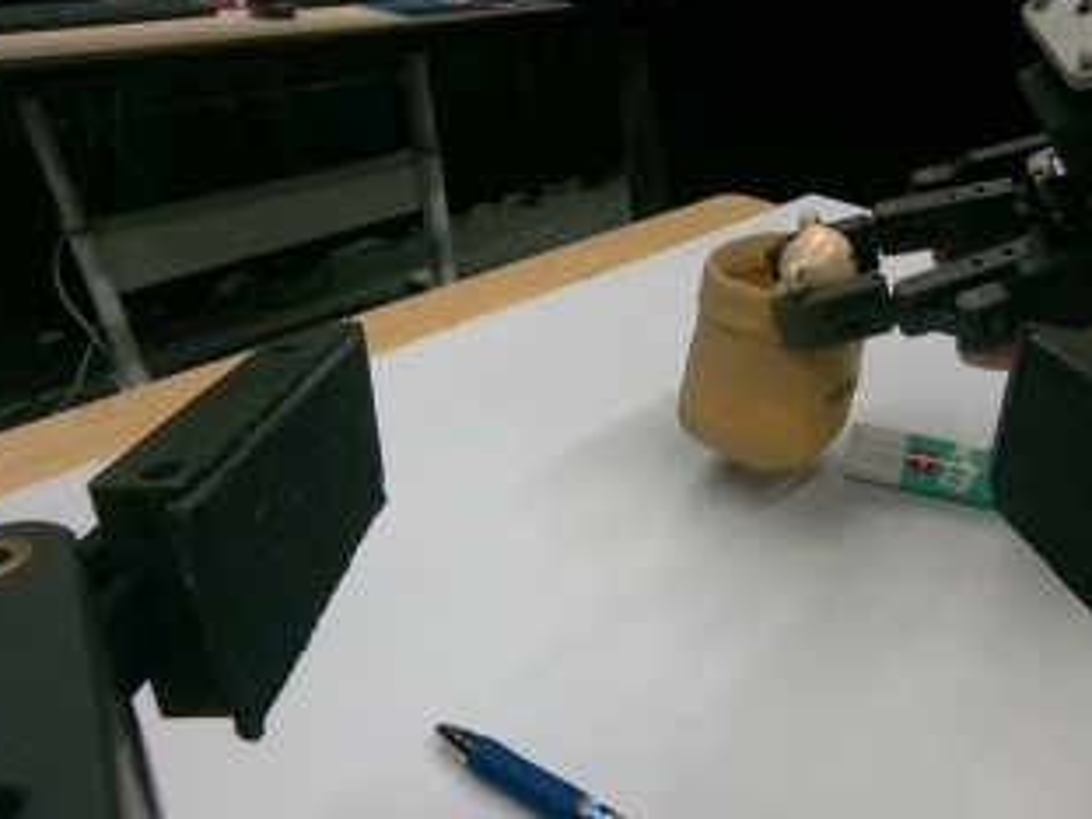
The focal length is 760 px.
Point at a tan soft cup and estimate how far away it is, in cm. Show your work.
Pixel: (764, 390)
Endpoints: (694, 336), (856, 367)
Apparent span = sqrt((856 - 694)^2 + (367 - 336)^2) = 165 px
Physical span ≈ 6.8 cm
Distance = focal length * physical span / apparent span = 760 * 6.8 / 165 = 31.3 cm
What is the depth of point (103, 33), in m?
1.116
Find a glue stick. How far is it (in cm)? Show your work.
Pixel: (925, 463)
Endpoints: (915, 491), (927, 437)
Apparent span = sqrt((927 - 915)^2 + (491 - 437)^2) = 55 px
Physical span ≈ 2.5 cm
Distance = focal length * physical span / apparent span = 760 * 2.5 / 55 = 34.5 cm
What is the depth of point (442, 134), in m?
2.296
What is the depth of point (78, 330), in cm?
163.2
